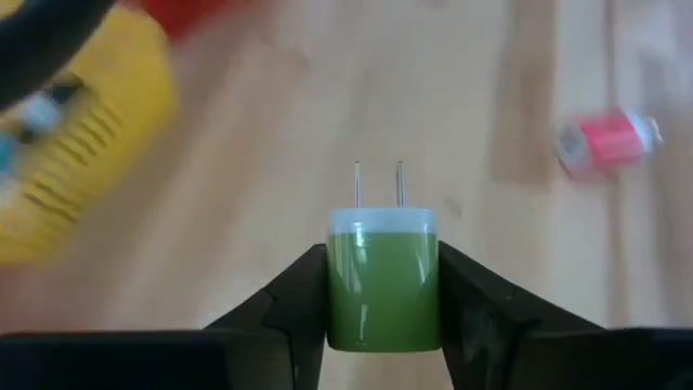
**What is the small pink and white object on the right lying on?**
A pale wooden surface.

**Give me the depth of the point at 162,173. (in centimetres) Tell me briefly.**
The depth of the point at 162,173 is 21.4cm.

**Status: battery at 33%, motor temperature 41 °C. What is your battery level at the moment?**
My battery is at 33%.

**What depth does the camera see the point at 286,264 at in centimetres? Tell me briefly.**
The camera is separated from the point at 286,264 by 19.2cm.

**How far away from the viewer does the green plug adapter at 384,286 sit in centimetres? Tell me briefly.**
The depth of the green plug adapter at 384,286 is 8.1cm.

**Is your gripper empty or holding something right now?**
It is holding an object between its two fingers.

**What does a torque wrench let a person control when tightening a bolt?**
It lets them control how much twisting force is applied to the bolt.

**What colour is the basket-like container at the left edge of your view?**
It is yellow.

